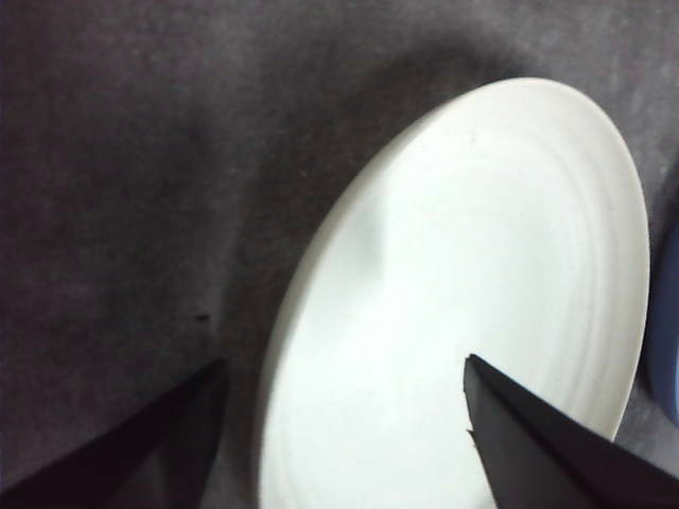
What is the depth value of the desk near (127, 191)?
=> Roughly 114 millimetres.
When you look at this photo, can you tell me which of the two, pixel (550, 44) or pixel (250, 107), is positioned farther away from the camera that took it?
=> Looks like pixel (550, 44).
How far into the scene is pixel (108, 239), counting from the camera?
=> The depth is 113 millimetres.
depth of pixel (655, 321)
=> I'd say 287 millimetres.
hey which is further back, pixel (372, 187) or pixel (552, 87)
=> Pixel (552, 87) is further away.
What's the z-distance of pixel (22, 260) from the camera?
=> Its depth is about 104 millimetres.
